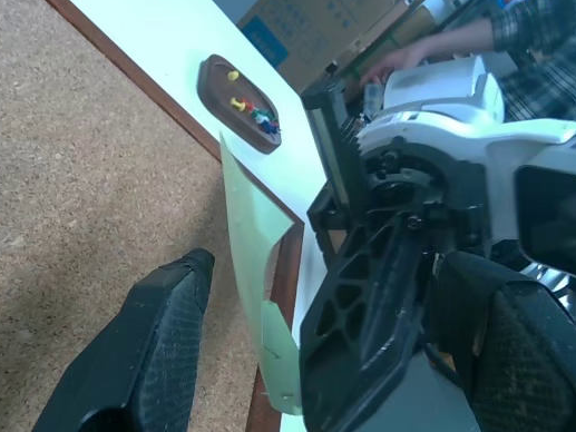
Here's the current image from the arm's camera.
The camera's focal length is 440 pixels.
The photo places the spot at pixel (32, 383) at a depth of 13.4 centimetres.
Measured from the camera, the spot at pixel (72, 226) is 18.0 centimetres away.
From the viewpoint of this photo, the spot at pixel (355, 178) is 16.1 centimetres away.
Relative to the camera, the spot at pixel (315, 111) sits at a depth of 14.9 centimetres.
The distance separating the spot at pixel (315, 111) and the spot at pixel (32, 383) is roughly 12.6 centimetres.
Judging by eye, the spot at pixel (374, 162) is 17.6 centimetres from the camera.
Seen from the camera, of the spot at pixel (382, 232) and the spot at pixel (428, 107) the further one is the spot at pixel (428, 107).
